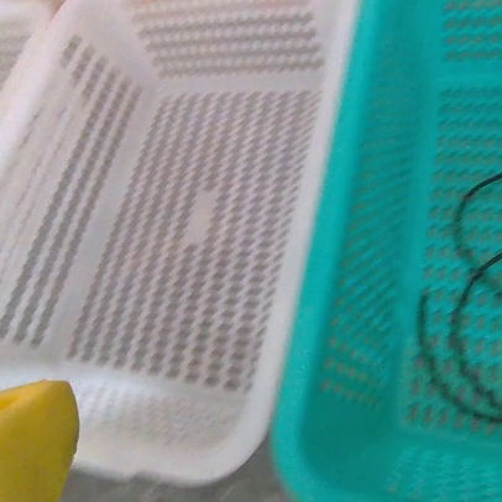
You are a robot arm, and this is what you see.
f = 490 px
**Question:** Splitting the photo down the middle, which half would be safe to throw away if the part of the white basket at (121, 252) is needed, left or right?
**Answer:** right

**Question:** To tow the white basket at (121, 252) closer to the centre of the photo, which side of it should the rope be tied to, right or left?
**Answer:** right

